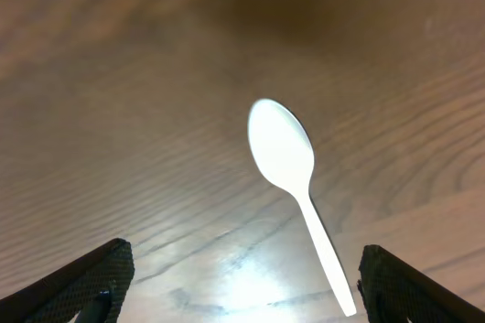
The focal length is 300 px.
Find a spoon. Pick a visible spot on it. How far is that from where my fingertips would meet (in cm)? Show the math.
Where the fingertips would meet: at (243, 266), depth ≈ 9.5 cm
Spoon: at (280, 145), depth ≈ 19.5 cm
Ahead = object depth − fingertip depth = 19.5 − 9.5 = 10.0 cm
Right of the fingertips ≈ 2.4 cm
Down from the fingertips ≈ -4.3 cm
Total distance = √(ahead² + right² + down²) = √(10.0² + 2.4² + (-4.3)²) = 11.1 cm
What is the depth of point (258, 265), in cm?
21.2
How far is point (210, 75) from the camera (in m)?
0.19
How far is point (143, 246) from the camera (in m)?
0.21
